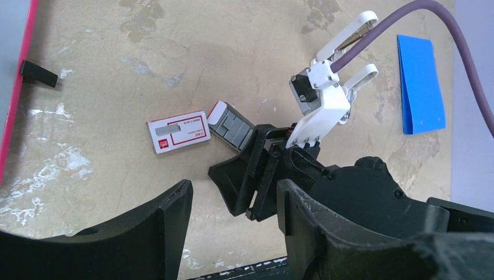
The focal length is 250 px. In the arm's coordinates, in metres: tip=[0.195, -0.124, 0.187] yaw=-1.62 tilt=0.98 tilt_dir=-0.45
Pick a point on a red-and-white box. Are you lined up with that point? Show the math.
Red-and-white box: at (177, 131)
Where the gripper would land if it went straight down: (168, 167)
Offset right in the picture ≈ 0.006 m
Offset up in the picture ≈ 0.043 m
Picture right, in the arm's axes = (cos(yaw), sin(yaw)) = (cos(-1.62), sin(-1.62)) = (-0.049, -0.999)
Picture up, in the arm's axes = (-sin(yaw), cos(yaw)) = (0.999, -0.049)
Move = offset right × picture right + offset up × picture up = 0.006 × (-0.049, -0.999) + 0.043 × (0.999, -0.049) = (0.043, -0.008) m
Goal = tip + move = (0.195, -0.124) + (0.043, -0.008) = (0.238, -0.132) m
Length of the move = √(0.043² + (-0.008)²) = 0.044 m
Lined up (within 0.02 m)? 0.044 ≥ 0.02, so no
